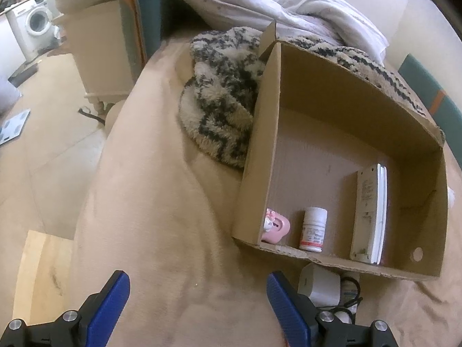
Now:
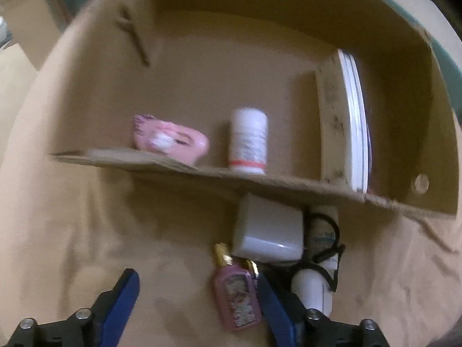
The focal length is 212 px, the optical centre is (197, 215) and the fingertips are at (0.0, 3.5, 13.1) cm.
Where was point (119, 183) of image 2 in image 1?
[230, 248]
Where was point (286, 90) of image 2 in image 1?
[339, 187]
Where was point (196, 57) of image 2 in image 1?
[286, 155]
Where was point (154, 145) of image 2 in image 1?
[264, 228]
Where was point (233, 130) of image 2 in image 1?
[308, 221]
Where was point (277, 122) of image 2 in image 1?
[331, 212]
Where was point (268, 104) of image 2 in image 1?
[327, 197]
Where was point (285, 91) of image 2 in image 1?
[338, 187]
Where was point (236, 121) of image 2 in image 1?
[310, 215]
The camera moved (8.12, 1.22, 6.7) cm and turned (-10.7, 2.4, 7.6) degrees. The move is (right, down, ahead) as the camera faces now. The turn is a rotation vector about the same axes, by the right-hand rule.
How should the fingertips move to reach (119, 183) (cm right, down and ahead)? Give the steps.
Match in image 1: (230, 248)
Lens distortion: small
Without the rotation = (230, 248) rotated by (10.7, -2.4, -7.6) degrees = (222, 204)
Disparity in x = 222 − 119 = 103 px
Pixels from centre = 222 − 197 = 25 px
Depth = (focal length × move right − pixels from centre × move ahead) / disparity = (212 × 8.12 − 25 × 6.7) / 103 = (1721.44 − 167.5) / 103 = 1553.94 / 103 = 15.1 cm
Right of the camera ≈ -5.9 cm
Down from the camera ≈ -2.4 cm
From the fingertips = (right, down, depth) − fingertips = (-5.9, -2.4, 15.1) − (0.0, 3.5, 13.1) = (-5.9, -5.9, 2.0) cm
If I closed now, would that point be between the fingertips? no
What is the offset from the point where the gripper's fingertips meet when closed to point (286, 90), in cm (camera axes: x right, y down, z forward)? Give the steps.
Match in image 1: (339, 187)
Lens distortion: too large to triangulate
Estimated depth ≈ 15.4 cm
Right of the camera ≈ 8.0 cm
Down from the camera ≈ -11.2 cm
From the fingertips = (right, down, depth) − fingertips = (8.0, -11.2, 15.4) − (0.0, 3.5, 13.1) = (8.0, -14.7, 2.3) cm
If I closed now, would that point be between the fingertips? no
